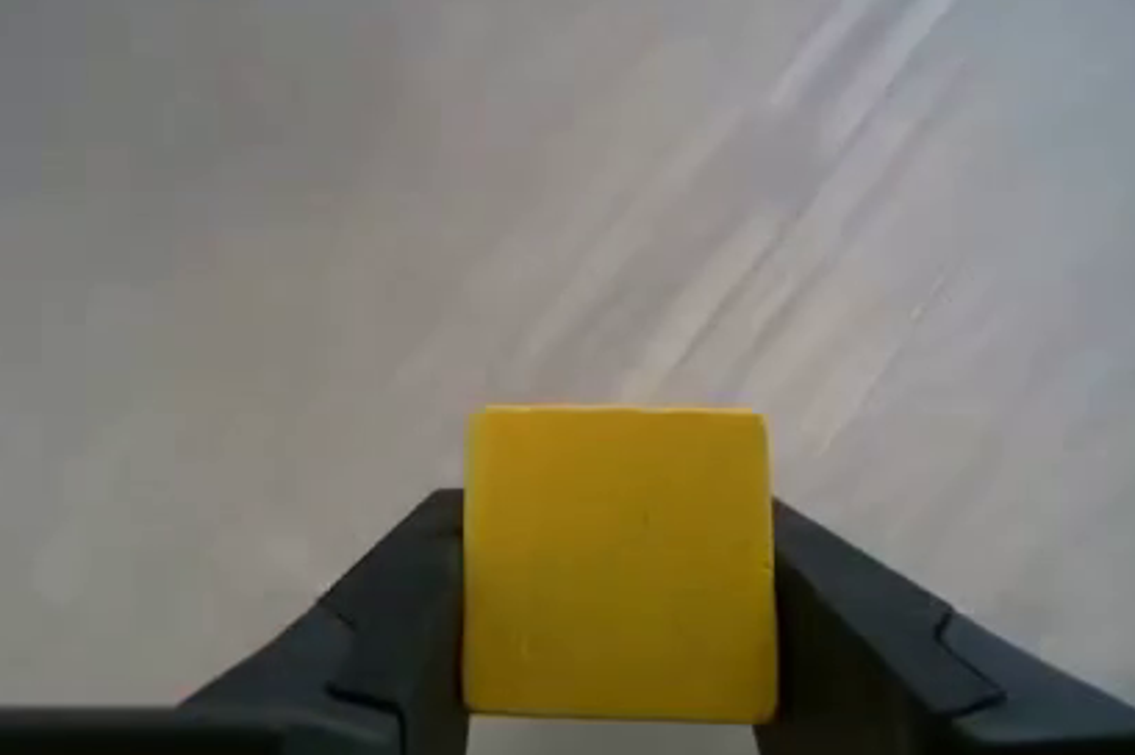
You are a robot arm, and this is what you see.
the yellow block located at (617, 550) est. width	2.9cm
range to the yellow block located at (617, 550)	8.4cm
